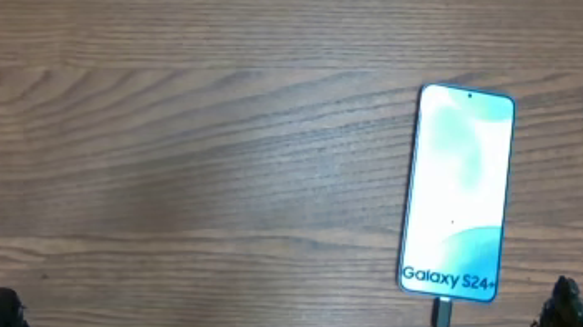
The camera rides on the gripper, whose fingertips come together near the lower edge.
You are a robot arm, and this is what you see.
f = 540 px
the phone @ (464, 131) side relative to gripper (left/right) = right
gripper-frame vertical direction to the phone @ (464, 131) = down
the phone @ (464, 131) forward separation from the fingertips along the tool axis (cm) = 30.0
